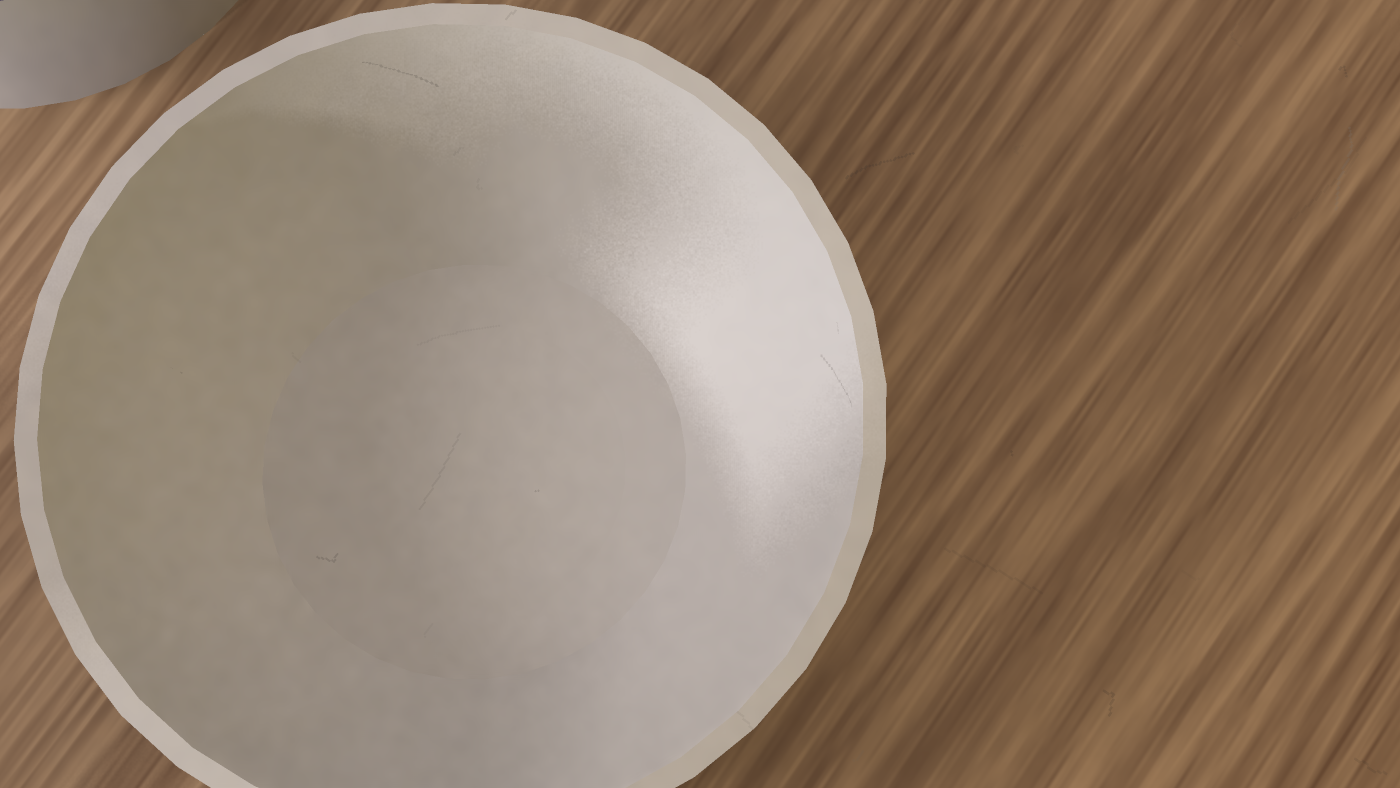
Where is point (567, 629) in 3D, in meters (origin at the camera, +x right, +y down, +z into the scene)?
(-0.019, 0.033, 0.367)

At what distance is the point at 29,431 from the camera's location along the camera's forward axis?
33.7cm

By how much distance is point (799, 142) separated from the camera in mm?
388

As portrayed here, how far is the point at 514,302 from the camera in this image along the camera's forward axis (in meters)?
0.378

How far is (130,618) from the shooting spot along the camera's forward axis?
34.5cm

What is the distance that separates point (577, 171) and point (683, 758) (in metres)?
0.090

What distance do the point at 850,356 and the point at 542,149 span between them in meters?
0.058

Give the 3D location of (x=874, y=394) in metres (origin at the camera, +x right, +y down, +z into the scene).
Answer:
(0.023, 0.000, 0.338)

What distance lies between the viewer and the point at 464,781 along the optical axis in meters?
0.347

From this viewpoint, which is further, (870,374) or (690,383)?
(690,383)

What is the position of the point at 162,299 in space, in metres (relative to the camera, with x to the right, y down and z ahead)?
(-0.074, -0.013, 0.361)

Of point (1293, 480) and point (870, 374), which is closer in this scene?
point (870, 374)

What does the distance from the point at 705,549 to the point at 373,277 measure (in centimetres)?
6.3

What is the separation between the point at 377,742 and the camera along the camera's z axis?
13.93 inches

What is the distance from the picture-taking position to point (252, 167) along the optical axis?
0.362 metres

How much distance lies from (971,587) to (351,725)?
90 millimetres

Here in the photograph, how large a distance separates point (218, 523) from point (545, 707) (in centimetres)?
5.3

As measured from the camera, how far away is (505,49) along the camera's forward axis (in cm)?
35.5

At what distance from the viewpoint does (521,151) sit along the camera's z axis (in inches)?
14.59

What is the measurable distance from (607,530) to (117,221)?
0.081 metres
